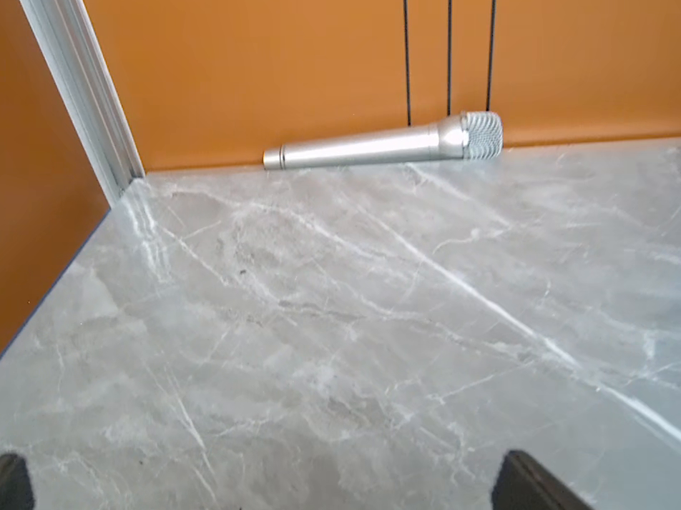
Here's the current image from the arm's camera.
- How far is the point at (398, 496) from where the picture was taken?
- 252 millimetres
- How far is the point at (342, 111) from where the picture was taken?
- 491 millimetres
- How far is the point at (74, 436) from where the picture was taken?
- 283 millimetres
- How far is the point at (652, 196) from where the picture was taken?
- 399 millimetres
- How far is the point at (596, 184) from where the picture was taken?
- 417 millimetres
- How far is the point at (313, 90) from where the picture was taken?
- 479 millimetres
